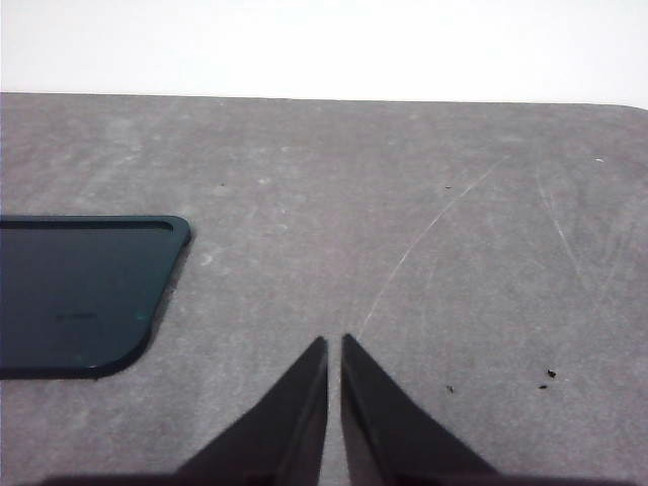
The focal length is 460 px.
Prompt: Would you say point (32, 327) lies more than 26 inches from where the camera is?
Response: no

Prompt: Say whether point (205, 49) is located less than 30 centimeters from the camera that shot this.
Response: no

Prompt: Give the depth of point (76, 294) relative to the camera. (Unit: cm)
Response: The camera is 30.5 centimeters from point (76, 294).

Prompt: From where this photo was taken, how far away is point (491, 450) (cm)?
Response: Estimated at 22.7 centimeters.

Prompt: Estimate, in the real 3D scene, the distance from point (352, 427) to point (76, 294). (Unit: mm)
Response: I get 269 millimeters.

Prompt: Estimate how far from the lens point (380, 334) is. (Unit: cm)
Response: Looks like 28.9 centimeters.

